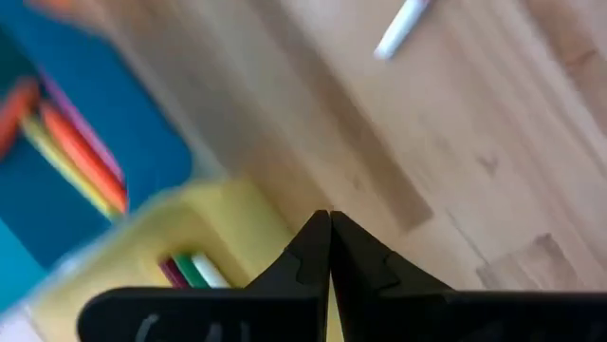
1. Tell me: the surface at (301, 130) or the surface at (66, 252), which is nearer the camera? Answer in a sentence.
The surface at (301, 130) is closer.
2. Depth of the surface at (468, 117) from the viewer in cm? No need to be exact. Answer in a sentence.
The surface at (468, 117) sits about 16 centimeters away.
3. Straight-line distance, the surface at (496, 202) to the surface at (468, 117) in cm? No need to be exact. Tell me briefly.
Straight line: 5 centimeters.
4. What depth does the camera see the surface at (45, 135) at in cm? No need to be exact. Answer in a sentence.
The camera is 20 centimeters from the surface at (45, 135).
